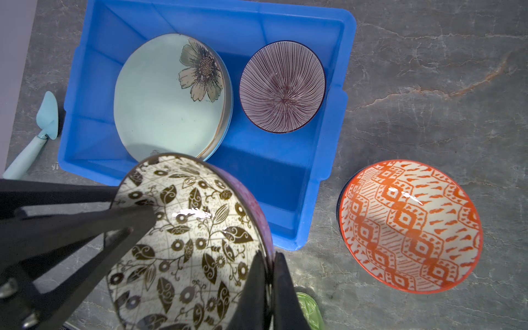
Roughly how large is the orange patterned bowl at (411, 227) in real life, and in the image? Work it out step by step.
True size ≈ 11.7 cm
Opposite edges: (372, 275), (448, 177)
Size in the image = sqrt((448 - 372)^2 + (275 - 177)^2) = 124 px
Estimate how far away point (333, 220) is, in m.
0.28
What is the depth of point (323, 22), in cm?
20.1
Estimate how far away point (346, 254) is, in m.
0.28
